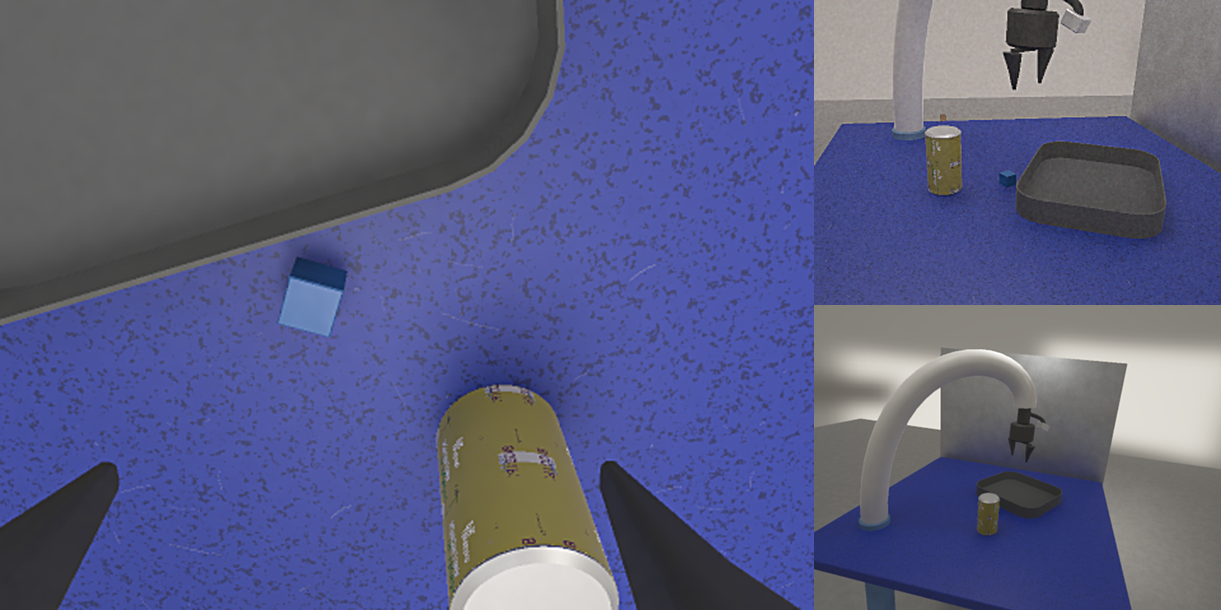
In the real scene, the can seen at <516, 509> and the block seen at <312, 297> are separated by 126 millimeters, point to point.
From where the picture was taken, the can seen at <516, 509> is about 276 millimeters away.
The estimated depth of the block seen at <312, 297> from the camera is 316 millimeters.
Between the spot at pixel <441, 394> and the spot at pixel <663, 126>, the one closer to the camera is the spot at pixel <663, 126>.
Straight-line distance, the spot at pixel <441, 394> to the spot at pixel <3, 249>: 218 millimeters.
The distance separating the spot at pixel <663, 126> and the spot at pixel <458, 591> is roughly 216 millimeters.
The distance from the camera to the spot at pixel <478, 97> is 301 millimeters.
